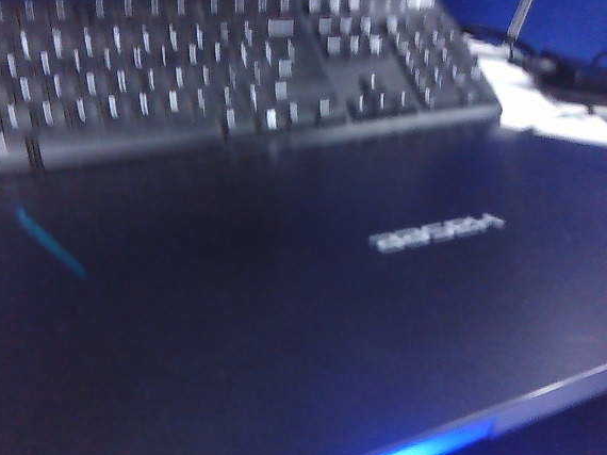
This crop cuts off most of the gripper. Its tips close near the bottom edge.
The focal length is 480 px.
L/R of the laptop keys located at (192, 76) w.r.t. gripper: Left.
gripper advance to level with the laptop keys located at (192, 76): 11 in.
